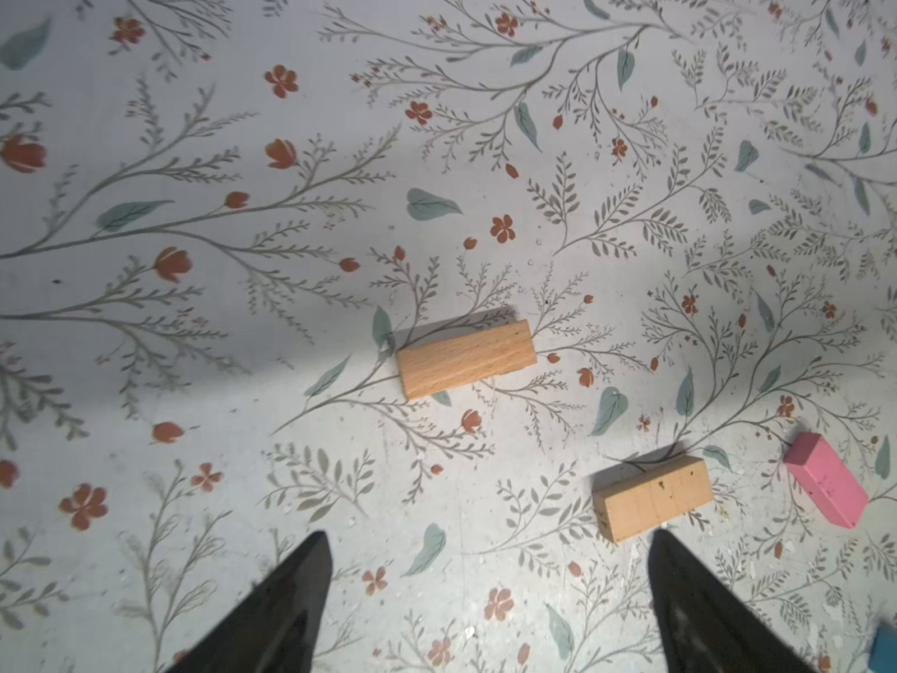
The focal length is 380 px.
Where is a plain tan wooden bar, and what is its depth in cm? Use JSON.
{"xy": [460, 360], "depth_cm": 20.3}
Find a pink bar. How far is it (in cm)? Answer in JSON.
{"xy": [837, 494], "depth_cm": 26.6}
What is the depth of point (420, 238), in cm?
22.0
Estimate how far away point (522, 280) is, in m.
0.234
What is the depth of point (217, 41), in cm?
20.1
